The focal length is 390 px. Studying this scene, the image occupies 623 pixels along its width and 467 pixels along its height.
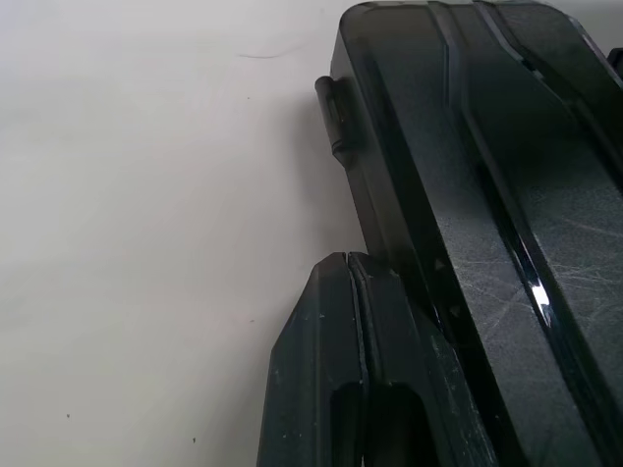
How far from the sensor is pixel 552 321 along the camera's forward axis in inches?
2.70

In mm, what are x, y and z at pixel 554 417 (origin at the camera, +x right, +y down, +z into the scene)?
(39, 30, 62)

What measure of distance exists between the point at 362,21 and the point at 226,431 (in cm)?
11.1

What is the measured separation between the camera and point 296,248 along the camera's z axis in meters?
0.106

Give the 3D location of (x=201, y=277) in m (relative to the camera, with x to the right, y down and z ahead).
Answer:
(-0.028, 0.011, 0.099)

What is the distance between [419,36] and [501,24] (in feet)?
0.091

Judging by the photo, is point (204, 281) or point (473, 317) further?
point (204, 281)

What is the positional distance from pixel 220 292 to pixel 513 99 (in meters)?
0.087

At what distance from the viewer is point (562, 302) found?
0.230 feet

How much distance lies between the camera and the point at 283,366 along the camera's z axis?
0.197 feet

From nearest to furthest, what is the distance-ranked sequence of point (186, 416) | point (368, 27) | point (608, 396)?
point (608, 396), point (186, 416), point (368, 27)

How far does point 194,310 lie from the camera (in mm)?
95

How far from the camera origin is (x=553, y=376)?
0.064 metres

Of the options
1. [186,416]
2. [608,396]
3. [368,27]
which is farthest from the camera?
[368,27]

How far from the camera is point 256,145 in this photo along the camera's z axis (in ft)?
0.397

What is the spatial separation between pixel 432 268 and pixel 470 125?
0.037 m

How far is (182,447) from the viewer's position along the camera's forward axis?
0.082 metres

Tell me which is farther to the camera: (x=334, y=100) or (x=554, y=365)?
(x=334, y=100)

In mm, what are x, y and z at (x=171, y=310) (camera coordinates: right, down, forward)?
(-34, 19, 94)

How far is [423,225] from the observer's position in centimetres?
7.9

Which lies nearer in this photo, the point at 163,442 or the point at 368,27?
the point at 163,442

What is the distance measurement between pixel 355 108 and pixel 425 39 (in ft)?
0.095

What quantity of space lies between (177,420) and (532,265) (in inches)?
3.16
